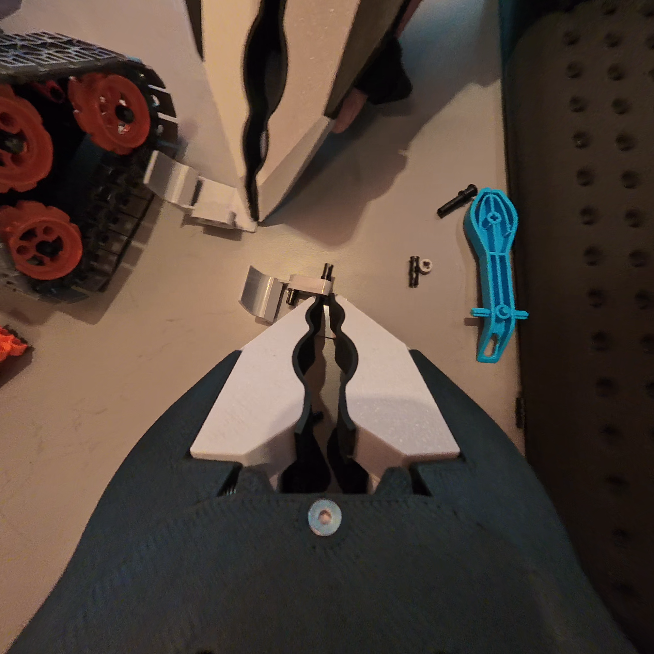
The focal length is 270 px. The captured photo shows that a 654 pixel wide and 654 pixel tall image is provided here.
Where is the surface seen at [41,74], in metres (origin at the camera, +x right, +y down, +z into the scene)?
(-0.103, -0.091, 0.099)

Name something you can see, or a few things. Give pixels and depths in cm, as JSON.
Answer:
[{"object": "pinned grey panel", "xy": [260, 294], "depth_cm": 14.4}, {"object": "small black pin", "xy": [455, 205], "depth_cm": 16.0}, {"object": "counter", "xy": [106, 407], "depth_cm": 14.7}]

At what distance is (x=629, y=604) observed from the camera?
11.7cm

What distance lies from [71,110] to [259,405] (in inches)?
7.28

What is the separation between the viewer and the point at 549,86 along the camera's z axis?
0.15 meters

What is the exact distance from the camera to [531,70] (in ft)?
0.52

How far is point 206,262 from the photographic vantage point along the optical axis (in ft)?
0.52

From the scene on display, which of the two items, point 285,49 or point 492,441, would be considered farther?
point 285,49

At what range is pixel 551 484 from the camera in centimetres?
13.1

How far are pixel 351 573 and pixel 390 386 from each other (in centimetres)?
4.6

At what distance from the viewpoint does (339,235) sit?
16.1cm

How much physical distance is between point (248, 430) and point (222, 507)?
0.02 meters

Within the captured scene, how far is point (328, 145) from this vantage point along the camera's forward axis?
0.17m

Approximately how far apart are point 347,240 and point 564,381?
0.432 ft

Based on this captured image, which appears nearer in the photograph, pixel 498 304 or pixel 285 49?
pixel 285 49

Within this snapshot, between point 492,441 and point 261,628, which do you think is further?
point 492,441

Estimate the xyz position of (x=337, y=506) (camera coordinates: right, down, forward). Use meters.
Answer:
(0.002, 0.033, 0.051)

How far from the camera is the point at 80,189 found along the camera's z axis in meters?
0.16
